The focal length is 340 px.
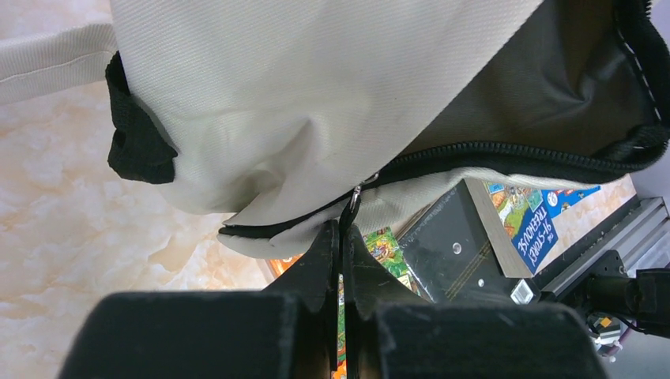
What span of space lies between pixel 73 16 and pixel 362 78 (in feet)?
1.138

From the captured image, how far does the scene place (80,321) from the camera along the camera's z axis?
11.19 inches

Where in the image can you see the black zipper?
[506, 150]

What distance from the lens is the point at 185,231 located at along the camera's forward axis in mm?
326

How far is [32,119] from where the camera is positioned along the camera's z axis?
28.9 cm

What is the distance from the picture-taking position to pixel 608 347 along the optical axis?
1.806 feet

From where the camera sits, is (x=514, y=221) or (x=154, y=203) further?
(x=514, y=221)

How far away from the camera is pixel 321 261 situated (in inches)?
3.88

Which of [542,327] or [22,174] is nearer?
[542,327]

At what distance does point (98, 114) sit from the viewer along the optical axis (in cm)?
30.9

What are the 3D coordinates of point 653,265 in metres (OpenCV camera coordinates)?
(0.593, 0.145, 0.641)

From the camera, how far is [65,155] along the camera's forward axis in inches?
11.59

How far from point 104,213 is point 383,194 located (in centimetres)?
27.7

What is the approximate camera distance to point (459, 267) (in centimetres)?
43.3

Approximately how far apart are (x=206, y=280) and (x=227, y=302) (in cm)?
32.8

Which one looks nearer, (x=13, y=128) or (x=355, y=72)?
(x=355, y=72)

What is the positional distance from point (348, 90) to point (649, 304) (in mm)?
564

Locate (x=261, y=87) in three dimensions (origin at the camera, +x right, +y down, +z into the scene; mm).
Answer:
(-30, -38, 128)
